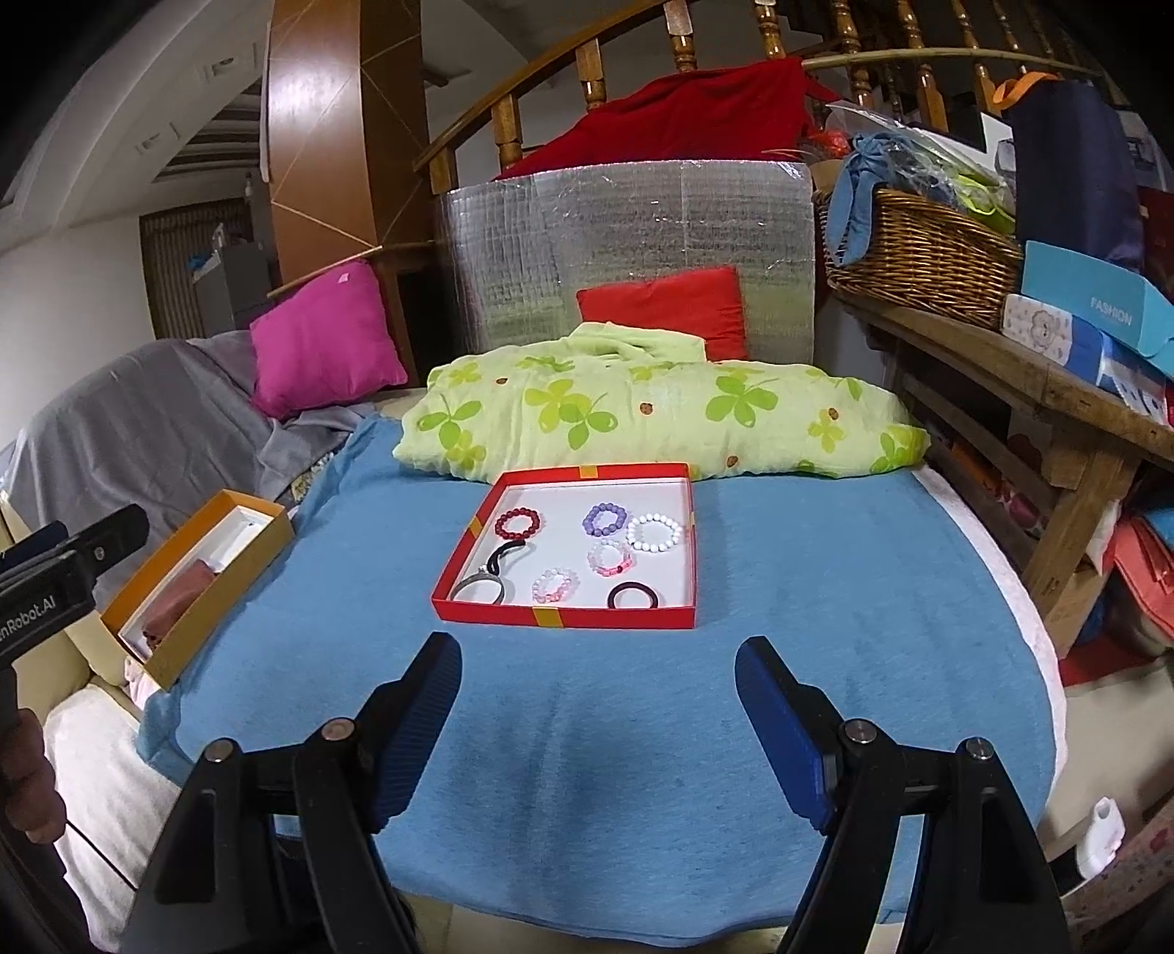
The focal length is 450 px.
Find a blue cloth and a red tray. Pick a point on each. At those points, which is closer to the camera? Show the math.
Blue cloth: pixel (588, 734), depth: about 32.8 cm
Red tray: pixel (566, 617), depth: about 41.6 cm
Comparison: 32.8 < 41.6
Closer to the camera: blue cloth
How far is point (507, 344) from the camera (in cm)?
122.2
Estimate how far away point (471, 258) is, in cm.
106.5
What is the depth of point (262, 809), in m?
0.059
